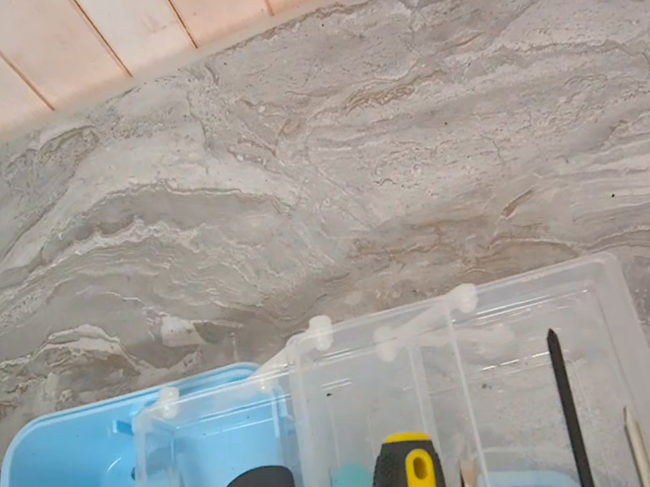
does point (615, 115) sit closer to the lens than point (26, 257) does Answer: yes
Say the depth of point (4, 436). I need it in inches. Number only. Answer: 15.3
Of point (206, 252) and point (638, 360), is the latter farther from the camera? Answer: no
